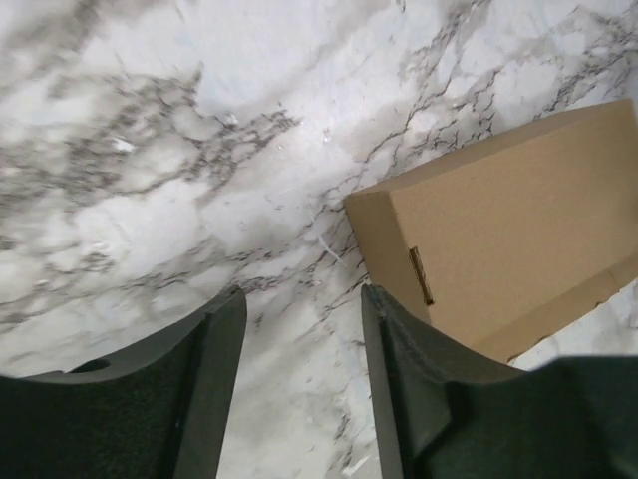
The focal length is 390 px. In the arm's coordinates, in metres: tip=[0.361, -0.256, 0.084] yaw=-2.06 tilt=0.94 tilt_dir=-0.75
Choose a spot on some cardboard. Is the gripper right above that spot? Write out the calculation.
Cardboard: pixel (501, 239)
Spot straight below the gripper: (265, 280)
Error right in the picture ~ 0.114 m
Error up in the picture ~ 0.022 m
Picture right, in the arm's axes = (cos(yaw), sin(yaw)) = (cos(-2.06), sin(-2.06)) = (-0.470, -0.883)
Picture up, in the arm's axes = (-sin(yaw), cos(yaw)) = (0.883, -0.470)
Move = error right * picture right + error up * picture up = 0.114 * (-0.470, -0.883) + 0.022 * (0.883, -0.470) = (-0.034, -0.111) m
New position = tip + move = (0.361, -0.256) + (-0.034, -0.111) = (0.327, -0.367) m
Distance to move = sqrt((-0.034)**2 + (-0.111)**2) = 0.116 m
Lined up (within 0.02 m)? 0.116 >= 0.02, so no
